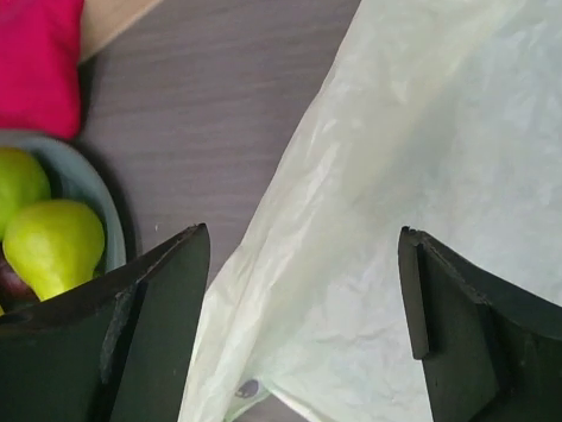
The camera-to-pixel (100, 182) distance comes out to 39 cm.
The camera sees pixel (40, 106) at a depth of 39 cm.
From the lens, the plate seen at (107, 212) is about 39 cm away.
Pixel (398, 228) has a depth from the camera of 30 cm.
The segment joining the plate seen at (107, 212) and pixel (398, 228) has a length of 24 cm.
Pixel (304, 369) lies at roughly 34 cm from the camera.
